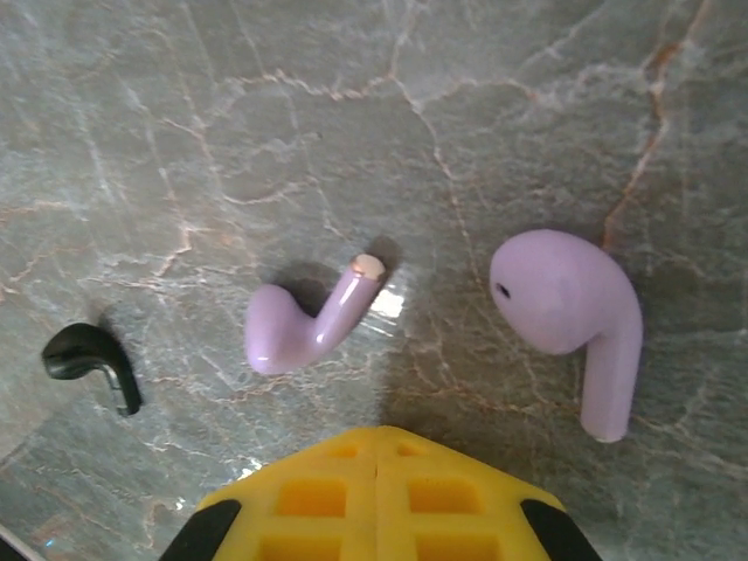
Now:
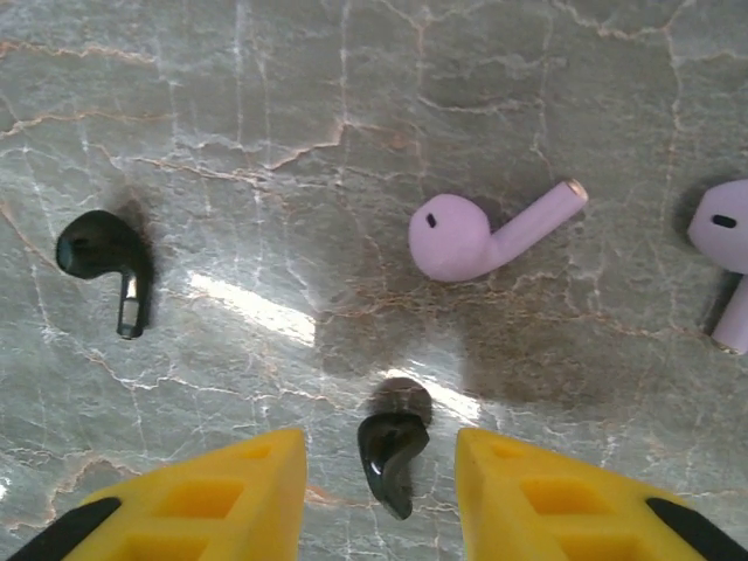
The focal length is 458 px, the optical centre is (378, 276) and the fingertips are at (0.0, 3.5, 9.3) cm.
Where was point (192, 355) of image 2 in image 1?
[175, 426]
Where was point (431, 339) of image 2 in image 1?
[322, 414]
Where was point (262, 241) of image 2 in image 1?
[178, 334]
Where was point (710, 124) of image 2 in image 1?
[483, 166]
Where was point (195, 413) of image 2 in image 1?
[195, 471]
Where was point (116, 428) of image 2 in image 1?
[157, 480]
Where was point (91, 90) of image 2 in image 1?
[49, 233]
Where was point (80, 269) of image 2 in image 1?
[64, 373]
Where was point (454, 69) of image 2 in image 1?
[236, 165]
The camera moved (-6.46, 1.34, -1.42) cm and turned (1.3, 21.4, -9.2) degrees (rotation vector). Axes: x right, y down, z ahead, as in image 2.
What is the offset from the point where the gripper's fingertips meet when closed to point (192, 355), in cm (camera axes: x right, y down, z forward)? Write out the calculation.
In image 1: (175, 426)
Lens distortion: small
Without the rotation = (175, 426) rotated by (-1.3, -21.4, 9.2) degrees = (-121, 425)
Parallax in x = -121 - 192 = -313 px
Pixels from centre = -121 - 378 = -499 px
Depth = (focal length * move right - pixels from centre * move ahead) / parallax = (458 * (-6.46) - (-499) * (-1.42)) / (-313) = (-2958.68 - 708.58) / (-313) = -3667.26 / (-313) = 11.7 cm
Right of the camera = (x - centre x) * depth / focal length = (192 - 378) * 11.7 / 458 = -4.8 cm
Down from the camera = (y - centre y) * depth / focal length = (355 - 276) * 11.7 / 458 = 2.0 cm
Offset = (right, down, depth) - fingertips = (-4.8, 2.0, 11.7) - (0.0, 3.5, 9.3) = (-4.8, -1.5, 2.4) cm
Between the fingers? no
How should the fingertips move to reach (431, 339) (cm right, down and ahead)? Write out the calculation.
In image 1: (322, 414)
Lens distortion: small
Without the rotation = (322, 414) rotated by (-1.3, -21.4, 9.2) degrees = (103, 418)
Parallax in x = 103 - 431 = -328 px
Pixels from centre = 103 - 378 = -275 px
Depth = (focal length * move right - pixels from centre * move ahead) / parallax = (458 * (-6.46) - (-275) * (-1.42)) / (-328) = (-2958.68 - 390.5) / (-328) = -3349.18 / (-328) = 10.2 cm
Right of the camera = (x - centre x) * depth / focal length = (431 - 378) * 10.2 / 458 = 1.2 cm
Down from the camera = (y - centre y) * depth / focal length = (339 - 276) * 10.2 / 458 = 1.4 cm
Offset = (right, down, depth) - fingertips = (1.2, 1.4, 10.2) - (0.0, 3.5, 9.3) = (1.2, -2.1, 0.9) cm
Between the fingers? no
